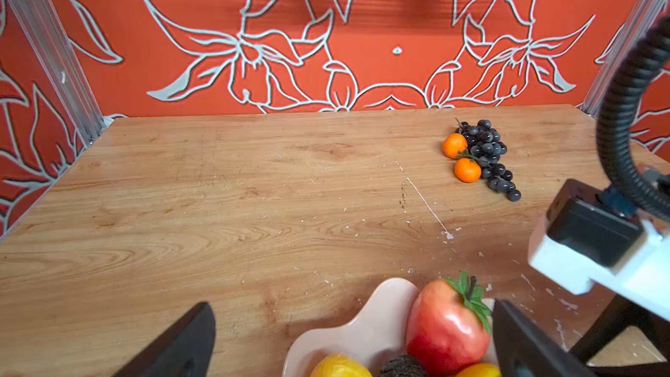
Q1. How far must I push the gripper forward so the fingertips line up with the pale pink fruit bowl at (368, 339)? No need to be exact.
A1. 9 cm

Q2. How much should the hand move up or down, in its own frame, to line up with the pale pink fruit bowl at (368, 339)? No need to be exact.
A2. Down by 16 cm

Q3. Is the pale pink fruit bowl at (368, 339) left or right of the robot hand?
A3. Right

